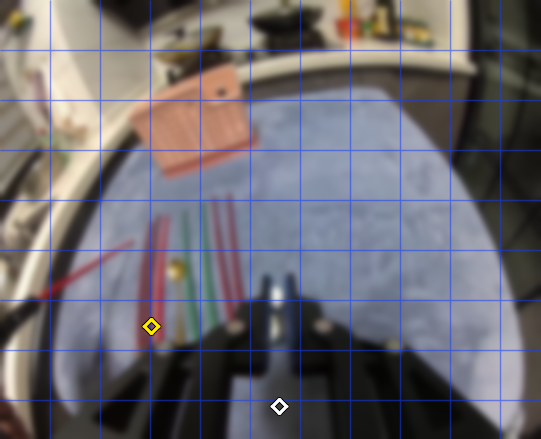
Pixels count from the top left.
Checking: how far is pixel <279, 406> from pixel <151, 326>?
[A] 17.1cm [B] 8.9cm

A

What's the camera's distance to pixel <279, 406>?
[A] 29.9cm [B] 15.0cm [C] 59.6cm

B

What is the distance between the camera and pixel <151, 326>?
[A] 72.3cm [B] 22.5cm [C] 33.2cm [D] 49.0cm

B

